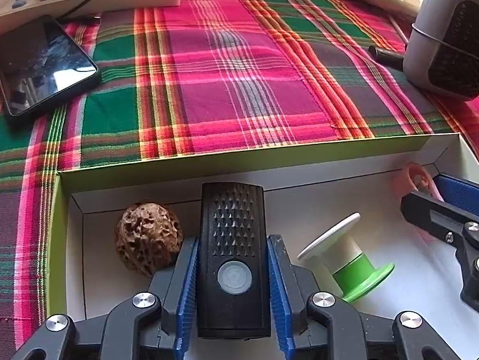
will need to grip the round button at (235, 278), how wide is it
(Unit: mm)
13mm
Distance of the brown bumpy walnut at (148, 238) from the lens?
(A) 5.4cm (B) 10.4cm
B
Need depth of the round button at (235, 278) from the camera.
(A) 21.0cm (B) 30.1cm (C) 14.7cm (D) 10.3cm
D
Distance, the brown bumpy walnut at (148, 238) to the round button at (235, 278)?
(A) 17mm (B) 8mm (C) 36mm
C
